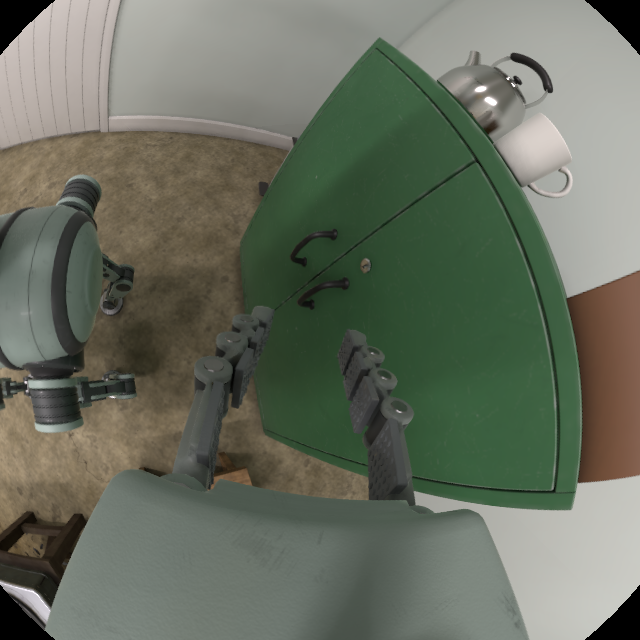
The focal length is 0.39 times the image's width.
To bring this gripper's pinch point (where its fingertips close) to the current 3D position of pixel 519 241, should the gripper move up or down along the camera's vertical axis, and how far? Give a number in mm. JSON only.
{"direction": "up", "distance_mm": 90}

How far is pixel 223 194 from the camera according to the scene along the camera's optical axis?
3.295 feet

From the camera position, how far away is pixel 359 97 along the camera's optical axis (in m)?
0.320

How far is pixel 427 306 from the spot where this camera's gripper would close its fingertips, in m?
0.182

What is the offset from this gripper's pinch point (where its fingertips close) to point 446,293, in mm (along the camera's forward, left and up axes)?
(99, -146, 45)

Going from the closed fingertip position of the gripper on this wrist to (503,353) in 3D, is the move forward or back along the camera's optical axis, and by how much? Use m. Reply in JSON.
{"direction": "forward", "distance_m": 0.044}

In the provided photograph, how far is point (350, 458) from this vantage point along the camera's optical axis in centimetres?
40.1

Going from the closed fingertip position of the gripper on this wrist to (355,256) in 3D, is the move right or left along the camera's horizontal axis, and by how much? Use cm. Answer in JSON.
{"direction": "right", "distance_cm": 6.2}

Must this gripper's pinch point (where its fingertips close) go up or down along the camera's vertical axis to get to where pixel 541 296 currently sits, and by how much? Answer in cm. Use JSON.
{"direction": "up", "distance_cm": 3.7}

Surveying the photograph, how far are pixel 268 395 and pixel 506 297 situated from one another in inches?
27.02

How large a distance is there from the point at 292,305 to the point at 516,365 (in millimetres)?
457

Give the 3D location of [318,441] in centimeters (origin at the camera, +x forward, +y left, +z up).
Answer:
(49.3, 0.3, -26.0)

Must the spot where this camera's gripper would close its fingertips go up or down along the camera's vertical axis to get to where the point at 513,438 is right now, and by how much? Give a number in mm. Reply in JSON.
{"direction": "down", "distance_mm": 101}

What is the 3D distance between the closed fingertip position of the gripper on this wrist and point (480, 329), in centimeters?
18.1

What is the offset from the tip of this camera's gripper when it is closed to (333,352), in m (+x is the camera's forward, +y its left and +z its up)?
(0.285, -0.032, -0.040)

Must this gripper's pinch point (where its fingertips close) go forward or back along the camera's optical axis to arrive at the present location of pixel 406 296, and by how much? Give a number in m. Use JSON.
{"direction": "forward", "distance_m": 0.147}

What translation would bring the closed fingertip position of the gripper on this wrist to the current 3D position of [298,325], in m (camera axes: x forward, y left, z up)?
(0.391, 0.038, 0.004)

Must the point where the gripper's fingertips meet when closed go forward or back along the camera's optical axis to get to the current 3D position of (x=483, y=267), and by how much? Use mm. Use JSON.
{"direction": "forward", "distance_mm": 59}

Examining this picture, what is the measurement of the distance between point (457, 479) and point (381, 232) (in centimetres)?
33.5

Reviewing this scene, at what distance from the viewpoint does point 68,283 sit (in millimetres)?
200
